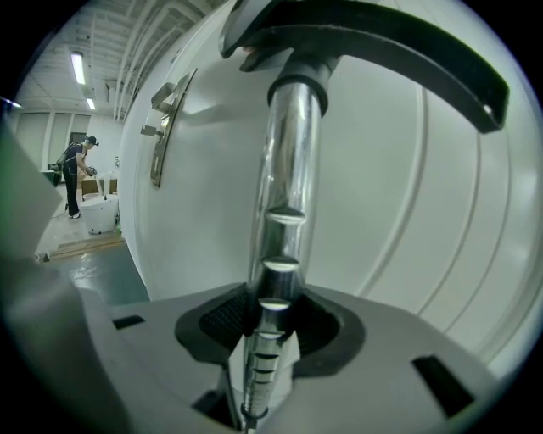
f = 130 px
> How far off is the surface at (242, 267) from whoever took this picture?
6.2 in
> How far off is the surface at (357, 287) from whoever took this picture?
4.0 in
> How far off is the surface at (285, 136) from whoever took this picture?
3.0 in
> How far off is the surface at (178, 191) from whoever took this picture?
8.6 in
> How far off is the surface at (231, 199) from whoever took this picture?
6.2 in
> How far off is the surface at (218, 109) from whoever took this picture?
6.3 in
